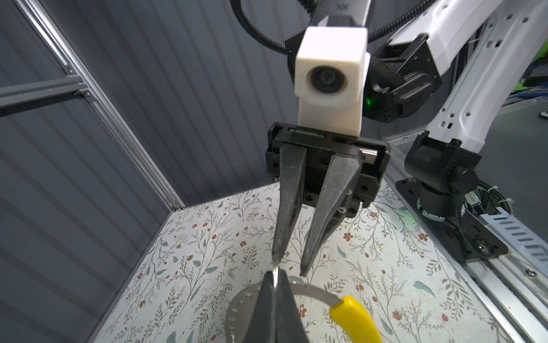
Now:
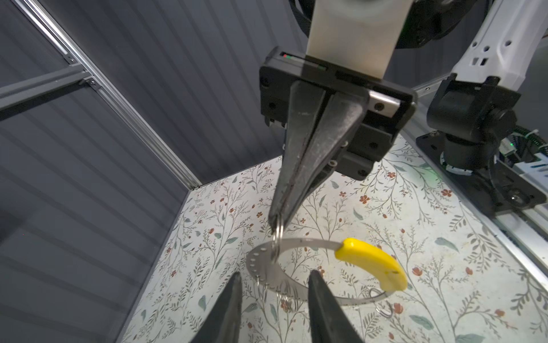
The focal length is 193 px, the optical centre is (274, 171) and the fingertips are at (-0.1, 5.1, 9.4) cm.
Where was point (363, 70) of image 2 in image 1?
[342, 131]
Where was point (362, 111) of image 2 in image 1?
[359, 165]
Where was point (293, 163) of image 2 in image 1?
[288, 205]
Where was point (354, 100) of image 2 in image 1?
[350, 157]
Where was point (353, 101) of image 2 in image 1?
[349, 158]
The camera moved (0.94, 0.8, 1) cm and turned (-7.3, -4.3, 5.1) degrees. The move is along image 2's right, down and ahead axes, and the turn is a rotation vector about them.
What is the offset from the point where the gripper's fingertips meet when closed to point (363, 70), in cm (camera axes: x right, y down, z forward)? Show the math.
In image 1: (342, 131)
Lens distortion: small, but non-square pixels can throw off triangulation
Estimated depth: about 12.2 cm
Right of the camera: about 5.7 cm
Down from the camera: about -6.0 cm
From the fingertips = (right, down, depth) - fingertips = (5.7, -6.0, 12.2) - (-0.1, 5.1, 9.4) = (5.8, -11.1, 2.8) cm
Would the fingertips close on that exact spot? no
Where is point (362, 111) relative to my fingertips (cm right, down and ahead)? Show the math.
In image 1: (359, 165)
Lens distortion: small, but non-square pixels can throw off triangulation
Estimated depth: about 10.8 cm
Right of the camera: about 5.0 cm
Down from the camera: about -3.2 cm
From the fingertips = (right, down, depth) - fingertips = (5.0, -3.2, 10.8) - (-0.1, 5.1, 9.4) = (5.1, -8.3, 1.4) cm
Would the fingertips close on that exact spot? no
